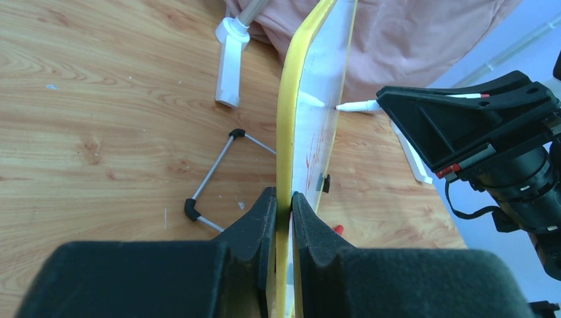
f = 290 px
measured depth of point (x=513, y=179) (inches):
10
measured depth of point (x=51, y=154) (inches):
10
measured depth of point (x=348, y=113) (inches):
26
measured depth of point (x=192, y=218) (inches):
12
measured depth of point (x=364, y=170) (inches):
23
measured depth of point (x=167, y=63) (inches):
16
